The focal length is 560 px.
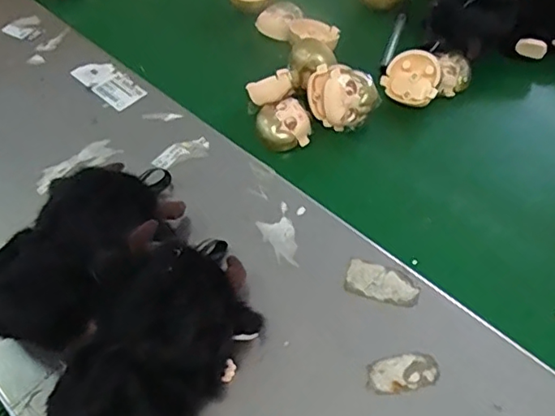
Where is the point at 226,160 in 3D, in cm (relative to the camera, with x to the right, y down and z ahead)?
(-4.0, -3.7, 44.4)

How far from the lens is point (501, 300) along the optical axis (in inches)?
15.33

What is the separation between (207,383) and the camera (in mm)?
319

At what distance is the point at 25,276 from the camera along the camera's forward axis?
0.338 metres

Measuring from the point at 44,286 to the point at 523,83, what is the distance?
17.15 inches

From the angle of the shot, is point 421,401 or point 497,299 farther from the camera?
point 497,299

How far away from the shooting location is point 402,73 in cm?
50.2

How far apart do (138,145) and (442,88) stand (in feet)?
0.887

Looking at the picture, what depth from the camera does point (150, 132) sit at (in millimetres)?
470

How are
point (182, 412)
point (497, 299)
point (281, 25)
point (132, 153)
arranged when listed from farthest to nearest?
point (281, 25) > point (132, 153) > point (497, 299) > point (182, 412)

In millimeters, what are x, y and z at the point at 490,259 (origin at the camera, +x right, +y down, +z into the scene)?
(154, 37, 408)

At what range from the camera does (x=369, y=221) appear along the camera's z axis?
0.436m

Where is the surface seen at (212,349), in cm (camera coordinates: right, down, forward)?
(-3.7, 8.1, 32.3)

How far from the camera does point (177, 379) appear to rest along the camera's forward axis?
314 mm

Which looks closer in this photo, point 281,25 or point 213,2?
point 281,25

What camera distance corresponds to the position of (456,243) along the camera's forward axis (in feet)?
1.366

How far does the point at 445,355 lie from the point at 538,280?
0.341 feet

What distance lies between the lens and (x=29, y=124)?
19.45 inches

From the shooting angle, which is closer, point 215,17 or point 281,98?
point 281,98

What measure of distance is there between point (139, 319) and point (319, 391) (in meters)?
0.114

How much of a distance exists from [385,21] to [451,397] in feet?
1.321

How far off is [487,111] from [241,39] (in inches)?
10.31

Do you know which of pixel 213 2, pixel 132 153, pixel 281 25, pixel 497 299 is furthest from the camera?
pixel 213 2
